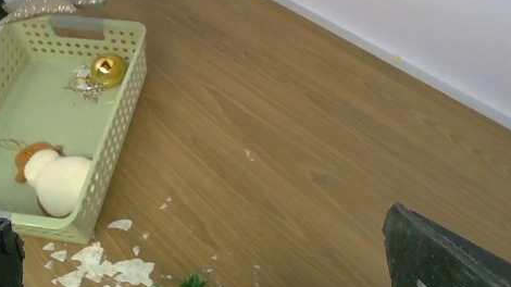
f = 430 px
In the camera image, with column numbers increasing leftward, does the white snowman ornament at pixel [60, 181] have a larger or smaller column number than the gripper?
larger
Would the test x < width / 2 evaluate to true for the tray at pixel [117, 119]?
yes
